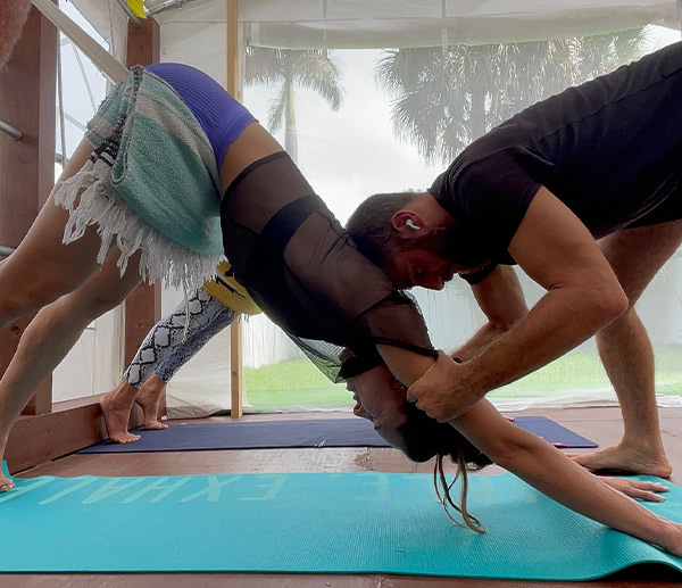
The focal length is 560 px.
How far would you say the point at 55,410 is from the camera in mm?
2041

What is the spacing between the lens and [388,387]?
3.49 ft

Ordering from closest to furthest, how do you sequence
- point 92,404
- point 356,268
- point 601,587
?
point 601,587 → point 356,268 → point 92,404

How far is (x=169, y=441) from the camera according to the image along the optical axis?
84.4 inches

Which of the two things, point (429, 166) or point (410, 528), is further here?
point (429, 166)

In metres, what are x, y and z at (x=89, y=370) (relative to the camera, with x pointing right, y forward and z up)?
(-1.23, 2.72, -0.37)

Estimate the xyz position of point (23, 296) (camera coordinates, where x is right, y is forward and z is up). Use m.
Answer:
(-0.62, 1.09, 0.00)

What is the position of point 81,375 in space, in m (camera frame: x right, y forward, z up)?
(-1.24, 2.66, -0.39)

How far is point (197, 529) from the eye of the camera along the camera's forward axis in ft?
3.48

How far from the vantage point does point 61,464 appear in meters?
1.80

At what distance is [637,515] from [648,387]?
61cm

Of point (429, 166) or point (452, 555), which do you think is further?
point (429, 166)

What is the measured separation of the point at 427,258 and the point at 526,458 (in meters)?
0.40

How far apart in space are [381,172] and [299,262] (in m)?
2.31

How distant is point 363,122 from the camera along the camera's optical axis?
3250mm

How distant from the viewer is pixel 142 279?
1.29m

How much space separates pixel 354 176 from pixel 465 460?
2.38 m

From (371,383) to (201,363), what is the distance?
225cm

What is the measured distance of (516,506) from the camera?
1.15 metres

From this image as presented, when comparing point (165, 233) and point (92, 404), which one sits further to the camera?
point (92, 404)

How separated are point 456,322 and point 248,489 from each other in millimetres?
1994

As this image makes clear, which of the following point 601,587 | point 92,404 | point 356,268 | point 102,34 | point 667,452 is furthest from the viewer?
point 102,34

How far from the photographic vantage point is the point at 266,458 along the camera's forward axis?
179 cm
